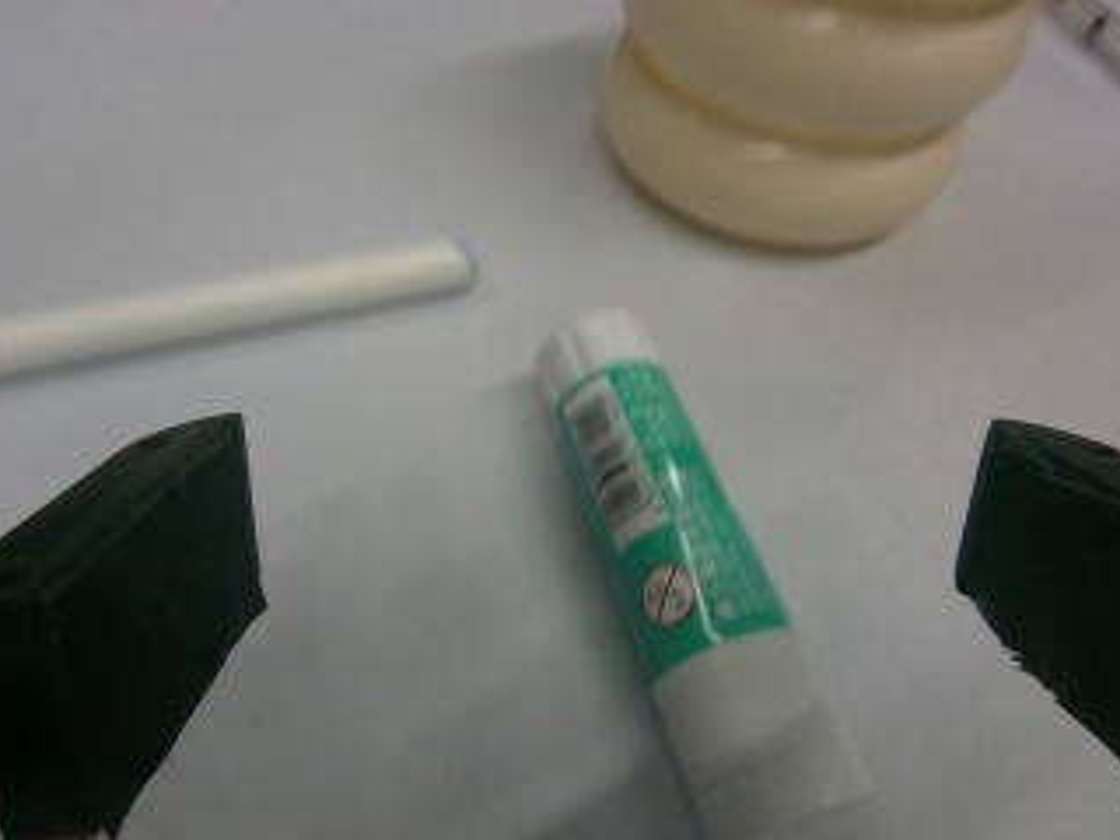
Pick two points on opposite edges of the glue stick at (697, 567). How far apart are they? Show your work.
True size: about 2.5 cm
Edges: (621, 599), (754, 545)
Size in the image = sqrt((754 - 621)^2 + (599 - 545)^2) = 144 px
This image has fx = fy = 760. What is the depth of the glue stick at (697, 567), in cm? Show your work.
Depth = focal length * true size / size in the image = 760 * 2.5 / 144 = 13.2 cm
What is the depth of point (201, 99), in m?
0.233
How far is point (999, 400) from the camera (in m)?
0.186
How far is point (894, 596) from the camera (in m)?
0.151
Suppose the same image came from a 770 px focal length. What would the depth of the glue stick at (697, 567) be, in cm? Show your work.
Depth = focal length * true size / size in the image = 770 * 2.5 / 144 = 13.4 cm
